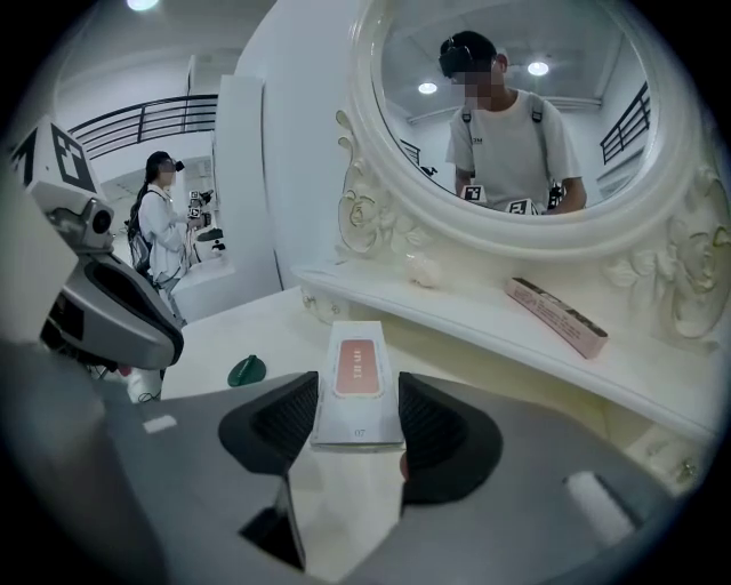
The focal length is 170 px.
- Depth estimate for the white box near x=358, y=376, please. Answer in meters.
- Approximately 0.104 m.
- Could you estimate how far the spot at x=366, y=438 is from the camera, in meters?
- Approximately 0.074 m.
- The spot at x=404, y=352 and the spot at x=473, y=302: which is further from the camera?
- The spot at x=404, y=352.
- Please give distance of the spot at x=281, y=414 from the white box near x=358, y=376. Answer in meters.
- Approximately 0.054 m.
- Can you tell me which is farther away, the spot at x=281, y=414 or the spot at x=213, y=247?
- The spot at x=213, y=247.
- Please tell me the depth of the spot at x=434, y=263 as seen from the camera. Answer in meters.
- Approximately 0.199 m.
- Distance from camera to the spot at x=394, y=337: does it exceed 0.4 m? Yes or no?
- No.
